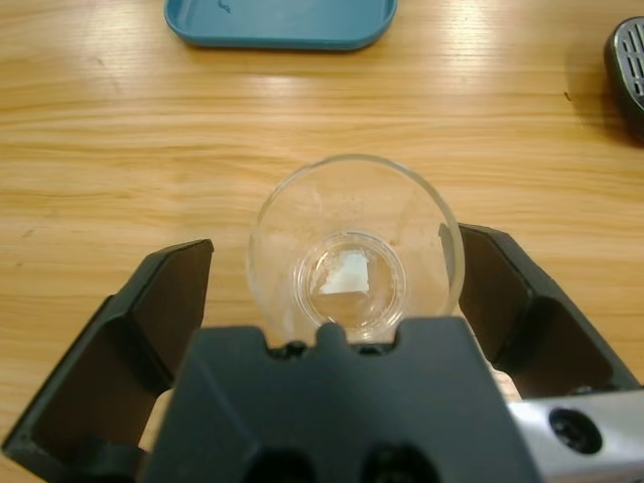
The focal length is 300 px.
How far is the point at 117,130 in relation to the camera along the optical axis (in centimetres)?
22.3

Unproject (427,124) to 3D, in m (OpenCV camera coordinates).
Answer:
(0.070, -0.077, 0.203)

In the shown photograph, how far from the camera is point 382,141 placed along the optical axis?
0.665 feet

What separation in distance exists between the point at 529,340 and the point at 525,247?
12.2 cm

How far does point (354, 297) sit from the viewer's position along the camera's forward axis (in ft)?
0.58

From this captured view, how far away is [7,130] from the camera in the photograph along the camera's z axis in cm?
23.3

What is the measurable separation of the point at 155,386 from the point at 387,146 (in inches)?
7.15

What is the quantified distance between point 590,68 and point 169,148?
296 millimetres

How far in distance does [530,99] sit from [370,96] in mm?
106

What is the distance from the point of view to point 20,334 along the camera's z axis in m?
0.19

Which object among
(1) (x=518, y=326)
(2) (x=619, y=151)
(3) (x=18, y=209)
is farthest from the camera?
(3) (x=18, y=209)

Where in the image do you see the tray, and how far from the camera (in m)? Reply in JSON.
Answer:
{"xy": [281, 20], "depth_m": 0.233}

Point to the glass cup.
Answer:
[352, 251]

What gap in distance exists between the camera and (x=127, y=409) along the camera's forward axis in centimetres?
7.2

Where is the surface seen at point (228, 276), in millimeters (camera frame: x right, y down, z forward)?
(-59, 22, 188)

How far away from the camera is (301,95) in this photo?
8.55 inches

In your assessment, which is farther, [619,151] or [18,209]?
[18,209]

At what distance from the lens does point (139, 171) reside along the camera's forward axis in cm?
21.3

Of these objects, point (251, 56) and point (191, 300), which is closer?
point (191, 300)
